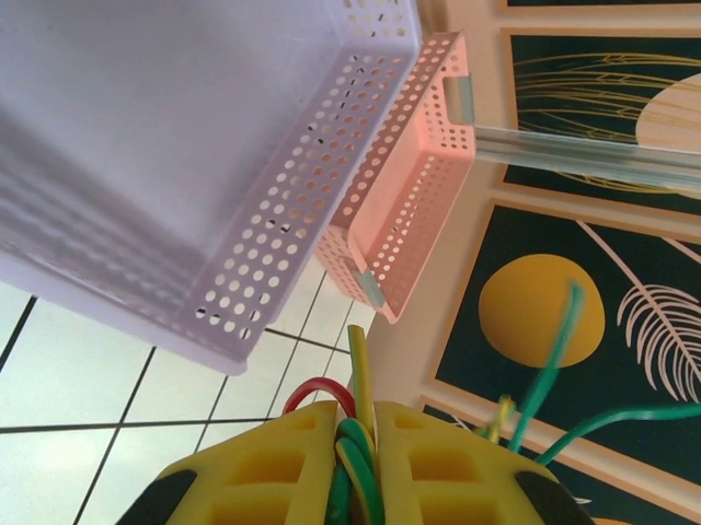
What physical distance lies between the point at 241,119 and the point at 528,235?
1.712 ft

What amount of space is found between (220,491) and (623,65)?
62.7 cm

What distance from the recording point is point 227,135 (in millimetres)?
336

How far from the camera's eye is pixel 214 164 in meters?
0.334

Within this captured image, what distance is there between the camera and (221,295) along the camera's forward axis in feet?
1.104

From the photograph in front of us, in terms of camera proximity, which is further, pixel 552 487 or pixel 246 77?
pixel 246 77

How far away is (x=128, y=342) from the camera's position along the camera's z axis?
31.3 centimetres

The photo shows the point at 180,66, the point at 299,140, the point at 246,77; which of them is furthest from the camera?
the point at 299,140

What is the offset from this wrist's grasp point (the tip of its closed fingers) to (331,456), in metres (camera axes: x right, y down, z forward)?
(-0.004, -0.003, -0.023)

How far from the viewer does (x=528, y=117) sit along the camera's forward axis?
67.2cm

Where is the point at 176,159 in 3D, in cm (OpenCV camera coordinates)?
(-12.1, -7.5, 30.4)

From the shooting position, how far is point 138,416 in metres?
0.339

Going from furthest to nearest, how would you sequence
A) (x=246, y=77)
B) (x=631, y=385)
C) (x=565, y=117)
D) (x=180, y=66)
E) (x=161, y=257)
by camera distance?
(x=565, y=117) > (x=631, y=385) > (x=246, y=77) > (x=161, y=257) > (x=180, y=66)

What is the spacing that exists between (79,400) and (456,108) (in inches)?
20.65

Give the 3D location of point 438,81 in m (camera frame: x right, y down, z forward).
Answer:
(0.114, -0.232, 0.545)

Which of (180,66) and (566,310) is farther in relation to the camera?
(566,310)

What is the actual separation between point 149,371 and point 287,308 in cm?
17.0

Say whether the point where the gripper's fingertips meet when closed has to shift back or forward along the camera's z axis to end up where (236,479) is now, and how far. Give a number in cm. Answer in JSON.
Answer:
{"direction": "back", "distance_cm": 2.5}

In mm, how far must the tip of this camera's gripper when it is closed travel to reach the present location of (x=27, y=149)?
235

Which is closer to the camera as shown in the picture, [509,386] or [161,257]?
[161,257]

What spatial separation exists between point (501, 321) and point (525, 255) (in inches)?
4.46

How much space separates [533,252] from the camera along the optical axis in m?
0.688

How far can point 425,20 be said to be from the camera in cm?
55.4

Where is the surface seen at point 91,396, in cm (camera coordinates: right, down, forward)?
(-17.9, 9.2, 29.9)

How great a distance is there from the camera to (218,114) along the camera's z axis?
324 mm

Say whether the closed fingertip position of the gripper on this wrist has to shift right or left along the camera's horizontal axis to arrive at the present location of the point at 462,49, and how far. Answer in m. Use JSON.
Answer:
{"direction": "right", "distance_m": 0.129}

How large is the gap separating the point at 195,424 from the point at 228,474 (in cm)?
37.2
